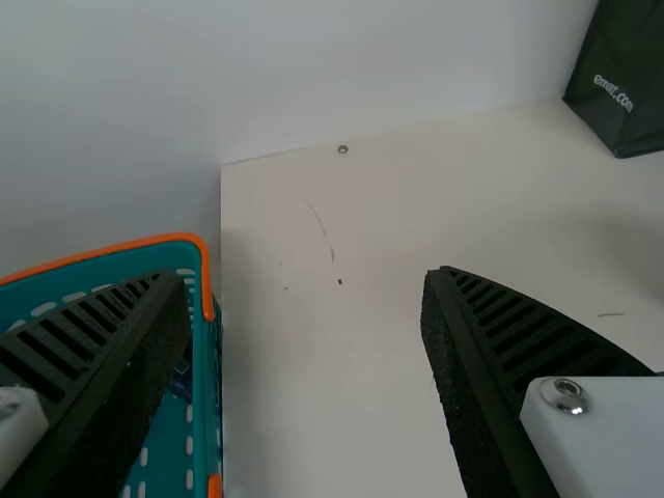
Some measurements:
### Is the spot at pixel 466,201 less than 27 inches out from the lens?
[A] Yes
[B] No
A

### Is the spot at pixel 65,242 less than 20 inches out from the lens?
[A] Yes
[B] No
B

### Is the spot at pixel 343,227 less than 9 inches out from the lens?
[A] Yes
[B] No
B

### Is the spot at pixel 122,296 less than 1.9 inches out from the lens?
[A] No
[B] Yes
A

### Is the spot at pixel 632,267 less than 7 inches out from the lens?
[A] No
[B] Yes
A

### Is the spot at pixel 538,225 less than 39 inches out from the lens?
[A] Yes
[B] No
A

